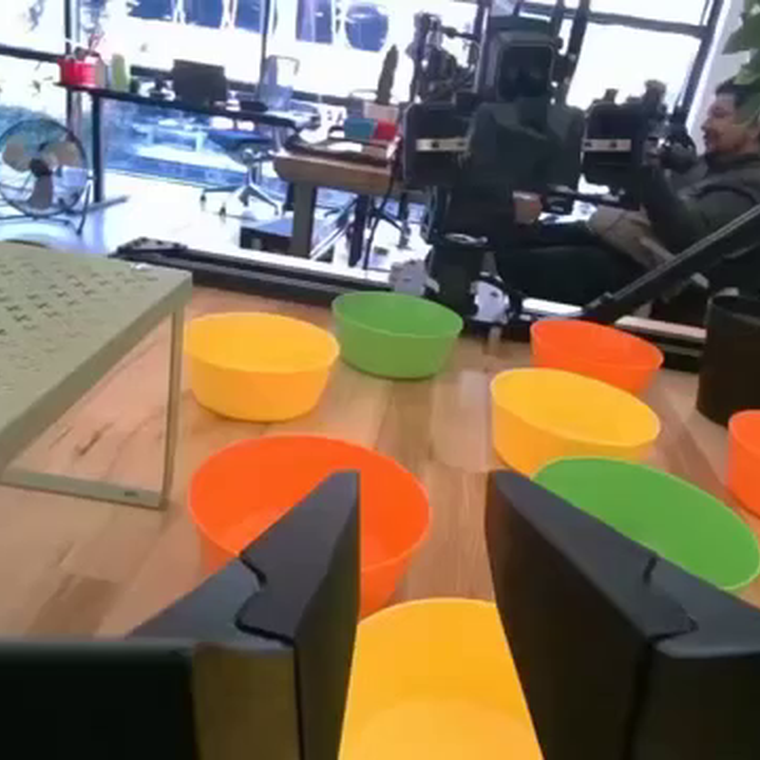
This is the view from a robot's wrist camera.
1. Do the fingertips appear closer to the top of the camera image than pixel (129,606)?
yes
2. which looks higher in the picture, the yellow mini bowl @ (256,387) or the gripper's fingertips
the yellow mini bowl @ (256,387)
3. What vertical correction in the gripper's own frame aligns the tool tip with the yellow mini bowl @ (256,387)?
10.7cm down
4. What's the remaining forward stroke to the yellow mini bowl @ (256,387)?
34.9cm
